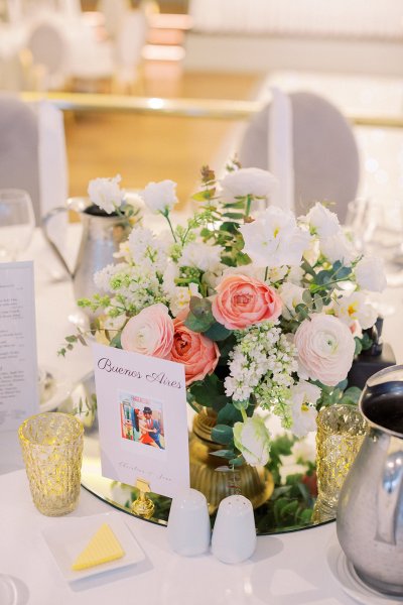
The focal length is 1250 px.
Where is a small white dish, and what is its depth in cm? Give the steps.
Location: (80, 537)
Endpoints: (46, 543), (137, 543)
Span in the image = 137 - 46 = 91 px
Real span: about 10.5 cm
Depth = focal length * real span / span in the image = 1250 * 10.5 / 91 = 144.2 cm
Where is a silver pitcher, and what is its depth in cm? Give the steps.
Location: (90, 244)
Endpoints: (85, 297), (89, 201)
Span in the image = sqrt((89 - 85)^2 + (297 - 201)^2) = 96 px
Real span: about 14.7 cm
Depth = focal length * real span / span in the image = 1250 * 14.7 / 96 = 191.4 cm
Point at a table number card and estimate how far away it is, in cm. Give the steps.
Location: (141, 419)
Endpoints: (123, 351), (161, 494)
Span in the image = sqrt((161 - 123)^2 + (494 - 351)^2) = 148 px
Real span: about 17.7 cm
Depth = focal length * real span / span in the image = 1250 * 17.7 / 148 = 149.5 cm
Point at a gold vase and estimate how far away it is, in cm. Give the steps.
Location: (219, 468)
Endpoints: (191, 434), (257, 506)
Span in the image = sqrt((257 - 191)^2 + (506 - 434)^2) = 98 px
Real span: about 12.4 cm
Depth = focal length * real span / span in the image = 1250 * 12.4 / 98 = 158.2 cm
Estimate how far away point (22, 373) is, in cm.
163.2
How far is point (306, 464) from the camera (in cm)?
167.7
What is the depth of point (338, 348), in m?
1.43
